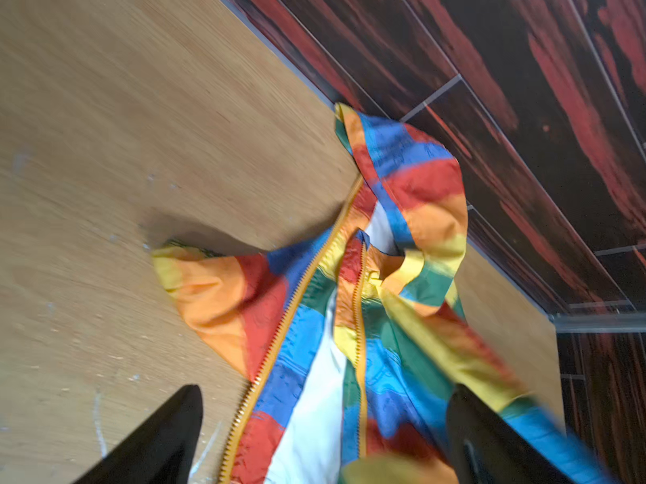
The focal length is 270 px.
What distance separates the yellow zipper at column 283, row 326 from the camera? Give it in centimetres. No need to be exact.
27 centimetres
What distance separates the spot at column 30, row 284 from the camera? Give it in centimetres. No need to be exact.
19 centimetres
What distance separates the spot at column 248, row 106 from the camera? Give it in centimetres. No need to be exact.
35 centimetres
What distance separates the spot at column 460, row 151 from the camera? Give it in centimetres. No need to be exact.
46 centimetres
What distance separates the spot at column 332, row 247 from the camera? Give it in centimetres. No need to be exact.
34 centimetres
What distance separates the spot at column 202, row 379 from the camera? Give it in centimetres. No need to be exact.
24 centimetres
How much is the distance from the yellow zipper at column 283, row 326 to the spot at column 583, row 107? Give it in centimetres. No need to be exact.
45 centimetres
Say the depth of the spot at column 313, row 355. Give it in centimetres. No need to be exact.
29 centimetres
